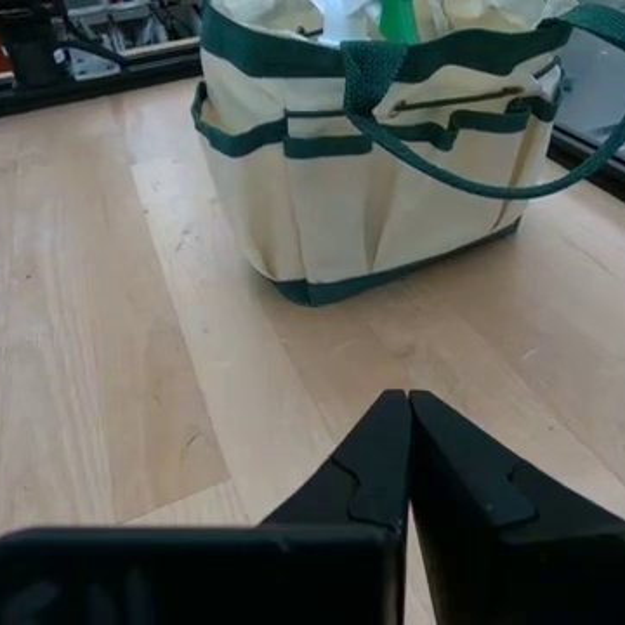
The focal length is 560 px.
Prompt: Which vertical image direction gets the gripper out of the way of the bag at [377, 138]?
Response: down

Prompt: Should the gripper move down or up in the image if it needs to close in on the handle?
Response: up

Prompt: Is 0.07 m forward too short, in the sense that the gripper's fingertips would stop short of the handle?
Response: yes

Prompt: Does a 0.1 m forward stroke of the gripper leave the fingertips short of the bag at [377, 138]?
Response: yes

